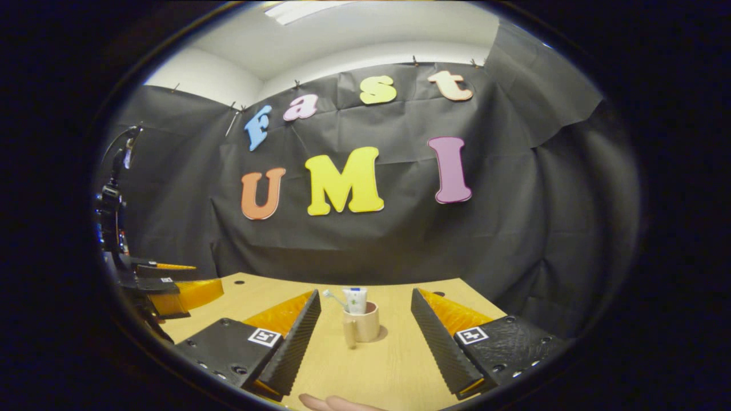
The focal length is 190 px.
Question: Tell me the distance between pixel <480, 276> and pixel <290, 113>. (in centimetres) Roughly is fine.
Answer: A straight line from pixel <480, 276> to pixel <290, 113> would be 140 centimetres long.

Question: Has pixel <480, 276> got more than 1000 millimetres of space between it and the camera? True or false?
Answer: false

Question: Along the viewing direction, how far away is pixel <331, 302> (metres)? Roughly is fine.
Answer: The distance between the lens and pixel <331, 302> is 0.53 metres.

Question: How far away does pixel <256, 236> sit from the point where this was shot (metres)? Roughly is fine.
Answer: The distance between the lens and pixel <256, 236> is 0.85 metres.

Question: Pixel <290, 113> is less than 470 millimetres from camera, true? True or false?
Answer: false

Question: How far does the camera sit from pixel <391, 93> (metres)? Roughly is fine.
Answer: Pixel <391, 93> sits 0.79 metres from the camera.

